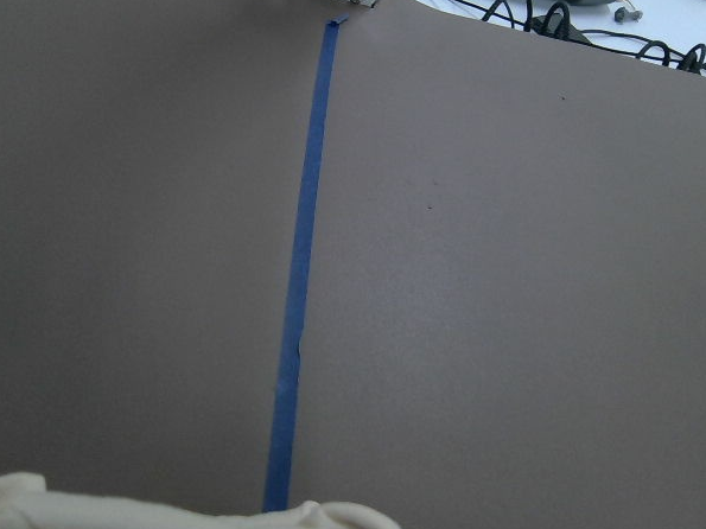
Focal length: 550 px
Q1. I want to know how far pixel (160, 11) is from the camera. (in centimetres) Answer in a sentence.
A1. In camera coordinates, pixel (160, 11) has a depth of 38.0 cm.

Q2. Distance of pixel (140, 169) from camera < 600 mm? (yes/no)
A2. yes

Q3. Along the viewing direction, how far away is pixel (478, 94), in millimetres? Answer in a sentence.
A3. In this image, the depth of pixel (478, 94) is roughly 407 mm.

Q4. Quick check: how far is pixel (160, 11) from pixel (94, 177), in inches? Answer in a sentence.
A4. Pixel (160, 11) and pixel (94, 177) are 6.1 in apart.

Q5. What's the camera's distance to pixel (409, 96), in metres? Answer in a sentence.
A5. Looking through the camera, pixel (409, 96) is about 0.389 m away.

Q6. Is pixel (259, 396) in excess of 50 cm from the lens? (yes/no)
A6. no

